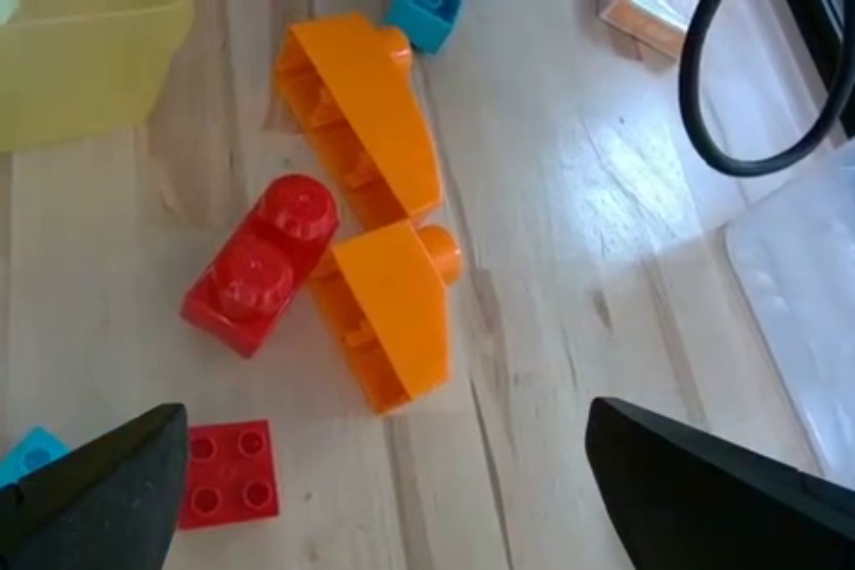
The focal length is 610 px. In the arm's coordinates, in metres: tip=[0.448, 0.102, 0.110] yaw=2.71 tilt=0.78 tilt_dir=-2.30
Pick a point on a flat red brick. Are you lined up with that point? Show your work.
Flat red brick: at (226, 472)
Going straight down, the gripper lands at: (279, 504)
Error right in the image ≈ -0.021 m
Error up in the image ≈ 0.008 m
Image right, in the arm's axes = (cos(yaw), sin(yaw)) = (cos(2.71), sin(2.71)) = (-0.908, 0.418)
Image up, in the arm's axes = (-sin(yaw), cos(yaw)) = (-0.418, -0.908)
Move = error right · image right + error up · image up = -0.021 · (-0.908, 0.418) + 0.008 · (-0.418, -0.908) = (0.016, -0.016) m
Goal = tip + move = (0.448, 0.102) + (0.016, -0.016) = (0.464, 0.086) m
Distance to move = √(0.016² + (-0.016)²) = 0.023 m
Lined up (within 0.02 m)? 0.023 ≥ 0.02, so no
